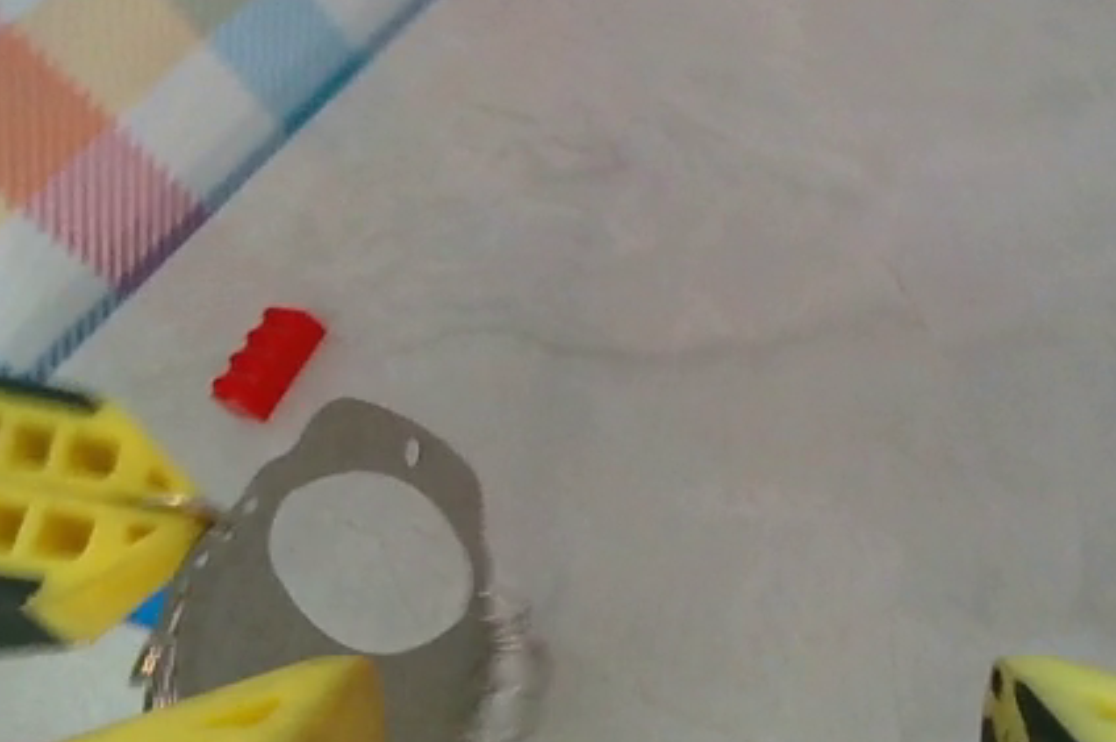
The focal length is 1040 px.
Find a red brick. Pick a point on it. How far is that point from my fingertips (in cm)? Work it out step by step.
Where the fingertips would meet: at (683, 711), depth: about 9.3 cm
Red brick: at (269, 361), depth: about 56.5 cm
Ahead = object depth - fingertip depth = 56.5 - 9.3 = 47.2 cm
Right of the fingertips: about -21.9 cm
Down from the fingertips: about -1.3 cm
Straight-line distance = sqrt(ahead^2 + right^2 + down^2) = sqrt(47.2^2 + (-21.9)^2 + (-1.3)^2) = 52.0 cm
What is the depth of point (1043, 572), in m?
0.336
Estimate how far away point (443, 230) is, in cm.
60.4
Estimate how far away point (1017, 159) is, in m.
0.452
